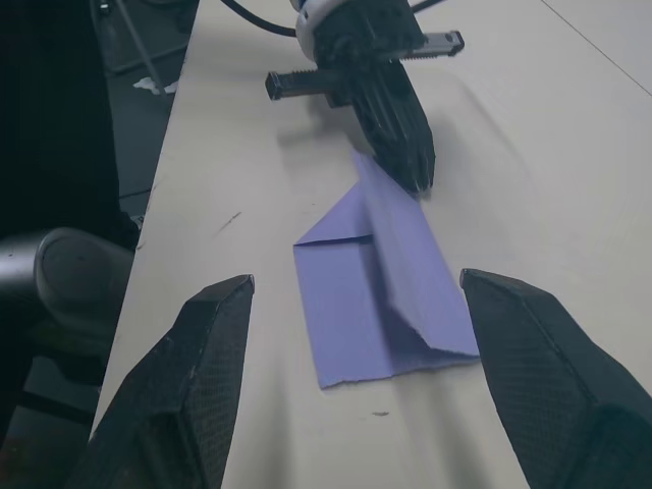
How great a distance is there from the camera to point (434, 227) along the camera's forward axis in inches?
8.78

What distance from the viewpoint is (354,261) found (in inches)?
8.01

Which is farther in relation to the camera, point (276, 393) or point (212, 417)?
point (276, 393)

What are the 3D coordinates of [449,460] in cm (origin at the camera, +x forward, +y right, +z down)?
(15.9, 5.0, 8.8)

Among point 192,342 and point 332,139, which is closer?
point 192,342

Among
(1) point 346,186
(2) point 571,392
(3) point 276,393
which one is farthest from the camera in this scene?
(1) point 346,186

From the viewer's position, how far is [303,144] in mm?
263

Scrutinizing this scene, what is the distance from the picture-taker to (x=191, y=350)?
0.066 meters

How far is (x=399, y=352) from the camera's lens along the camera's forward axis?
177mm

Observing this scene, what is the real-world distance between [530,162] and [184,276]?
230 millimetres

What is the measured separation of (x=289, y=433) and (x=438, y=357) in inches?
2.83

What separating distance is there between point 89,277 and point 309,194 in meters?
0.173

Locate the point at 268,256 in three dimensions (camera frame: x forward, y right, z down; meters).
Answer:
(0.210, -0.031, 0.008)

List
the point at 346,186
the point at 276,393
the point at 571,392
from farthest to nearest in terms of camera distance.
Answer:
the point at 346,186 > the point at 276,393 > the point at 571,392

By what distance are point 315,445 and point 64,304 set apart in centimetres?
21.5

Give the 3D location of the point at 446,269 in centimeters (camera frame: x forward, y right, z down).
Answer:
(20.1, 6.1, 1.4)

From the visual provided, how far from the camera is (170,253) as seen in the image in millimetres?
214

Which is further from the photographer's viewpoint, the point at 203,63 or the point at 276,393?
the point at 203,63

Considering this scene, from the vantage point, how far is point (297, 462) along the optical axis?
0.508ft

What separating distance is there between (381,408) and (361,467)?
0.025 metres

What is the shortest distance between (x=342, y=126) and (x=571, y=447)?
241 millimetres

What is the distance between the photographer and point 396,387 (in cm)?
17.6

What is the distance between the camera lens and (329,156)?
0.257 m
